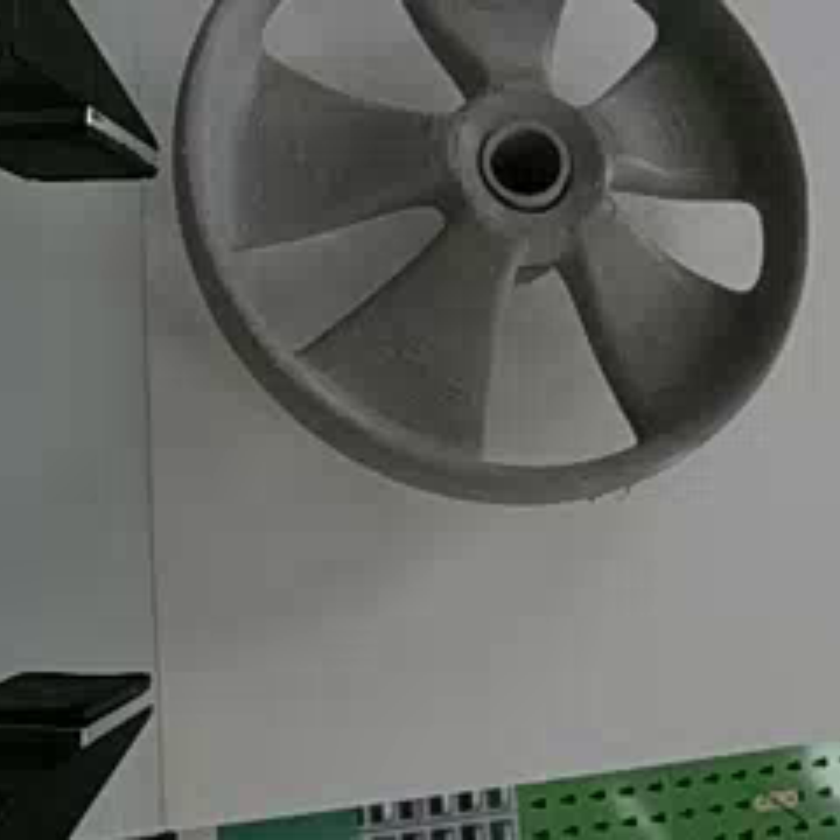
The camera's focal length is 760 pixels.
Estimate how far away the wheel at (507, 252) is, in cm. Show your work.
Actual size: about 27.6 cm
Edges: (190, 252), (806, 252)
Size in pixels = 806 - 190 = 616 px
Distance = focal length * actual size / size in pixels = 760 * 27.6 / 616 = 34.1 cm
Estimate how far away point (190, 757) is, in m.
0.381
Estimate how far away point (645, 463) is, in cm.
32.2
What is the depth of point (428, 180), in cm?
31.8
